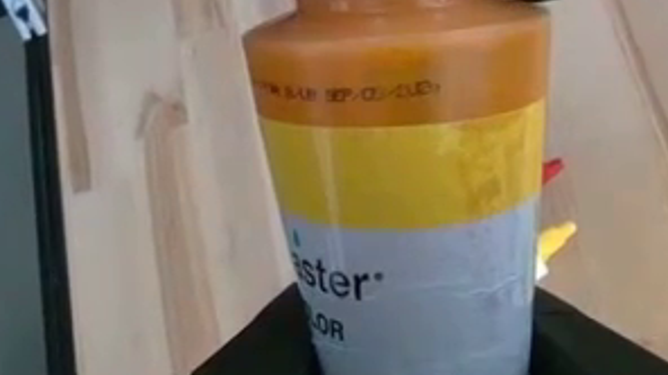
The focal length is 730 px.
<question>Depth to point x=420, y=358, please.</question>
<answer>7.7 centimeters</answer>
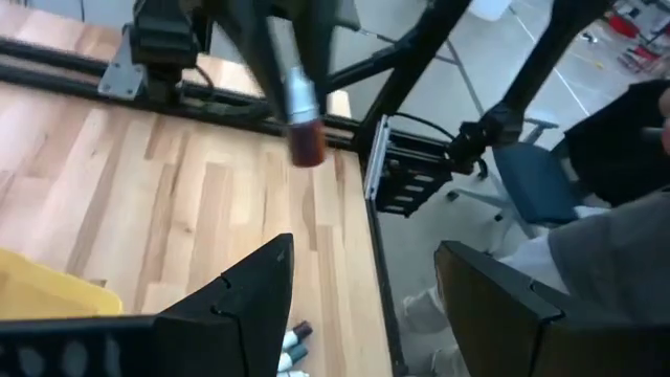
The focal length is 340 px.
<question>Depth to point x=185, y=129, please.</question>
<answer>55.2 centimeters</answer>
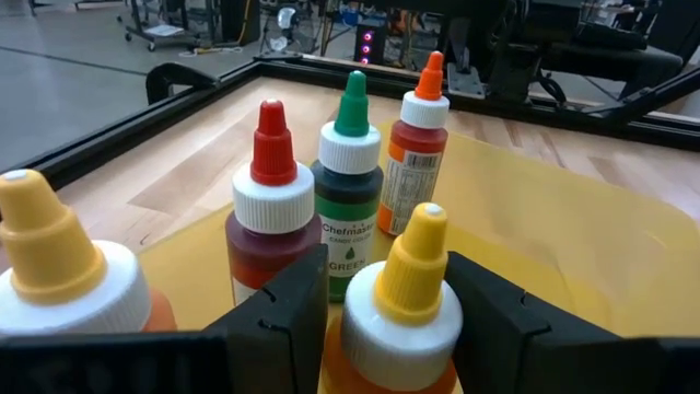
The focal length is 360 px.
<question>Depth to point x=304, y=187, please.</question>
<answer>11.6 centimeters</answer>
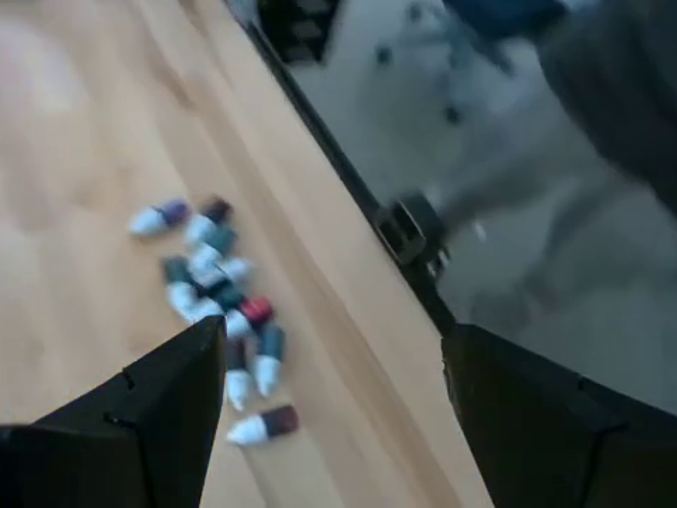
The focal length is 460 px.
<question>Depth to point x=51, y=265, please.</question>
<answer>32.1 centimeters</answer>
